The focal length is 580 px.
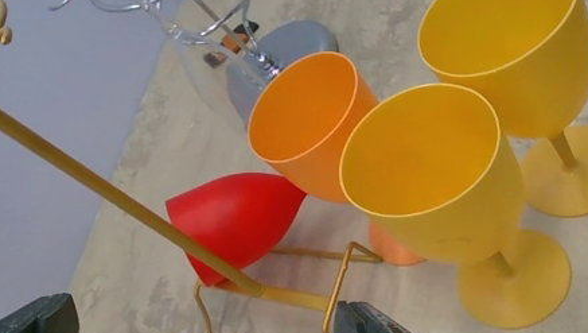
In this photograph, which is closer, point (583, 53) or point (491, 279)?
point (583, 53)

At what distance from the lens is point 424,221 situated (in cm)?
28.1

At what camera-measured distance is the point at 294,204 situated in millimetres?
487

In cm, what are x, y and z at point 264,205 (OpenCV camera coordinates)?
(-2.5, 3.2, 47.1)

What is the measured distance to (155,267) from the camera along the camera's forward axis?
0.641 metres

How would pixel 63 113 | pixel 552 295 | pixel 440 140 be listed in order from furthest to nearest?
1. pixel 63 113
2. pixel 552 295
3. pixel 440 140

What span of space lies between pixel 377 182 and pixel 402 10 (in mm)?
347

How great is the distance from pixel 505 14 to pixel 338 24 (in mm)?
343

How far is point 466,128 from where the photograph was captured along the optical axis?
0.325 m

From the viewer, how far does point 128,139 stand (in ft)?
2.749

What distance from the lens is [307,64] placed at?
1.310 ft

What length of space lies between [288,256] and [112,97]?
1.436 ft

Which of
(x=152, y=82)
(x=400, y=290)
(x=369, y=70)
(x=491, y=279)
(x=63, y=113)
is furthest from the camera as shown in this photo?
(x=152, y=82)

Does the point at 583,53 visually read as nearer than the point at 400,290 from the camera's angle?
Yes

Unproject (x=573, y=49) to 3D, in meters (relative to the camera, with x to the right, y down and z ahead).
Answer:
(0.137, -0.057, 0.307)

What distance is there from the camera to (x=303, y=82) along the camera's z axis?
1.333 feet

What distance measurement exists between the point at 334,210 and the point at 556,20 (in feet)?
0.825

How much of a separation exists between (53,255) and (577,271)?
596mm

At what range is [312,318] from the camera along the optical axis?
1.585 ft

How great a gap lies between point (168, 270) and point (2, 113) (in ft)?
1.170

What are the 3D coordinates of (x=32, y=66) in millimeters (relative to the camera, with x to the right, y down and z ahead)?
(-343, -131, 740)

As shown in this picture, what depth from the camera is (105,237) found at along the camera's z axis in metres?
0.734

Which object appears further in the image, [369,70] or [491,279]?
[369,70]
